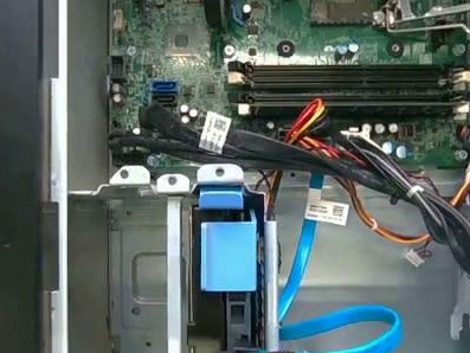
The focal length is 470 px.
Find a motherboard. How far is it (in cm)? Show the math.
Position in the image: (256, 10)
Edges: (113, 28), (468, 36)
Span in the image = √((468 - 113)² + (36 - 28)²) = 355 px
Actual span ≈ 24.1 cm
Distance from the camera = focal length × actual span / span in the image = 470 × 24.1 / 355 = 31.9 cm
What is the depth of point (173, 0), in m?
0.321
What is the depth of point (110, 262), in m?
0.331
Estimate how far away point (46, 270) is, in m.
0.166
